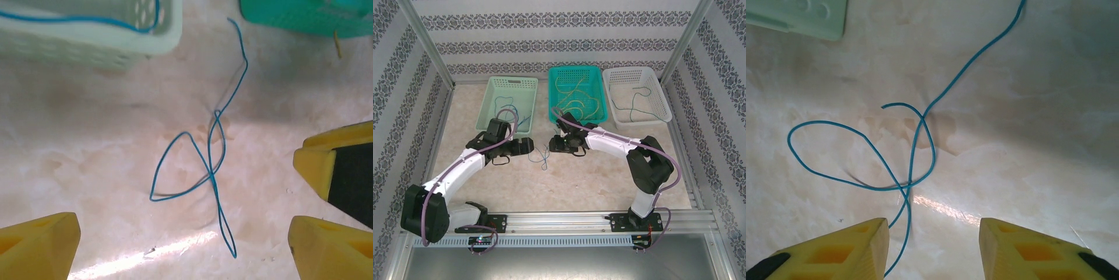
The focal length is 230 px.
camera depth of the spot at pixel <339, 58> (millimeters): 333
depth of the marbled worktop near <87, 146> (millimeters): 180
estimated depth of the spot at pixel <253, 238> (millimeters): 252
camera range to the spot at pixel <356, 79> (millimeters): 352
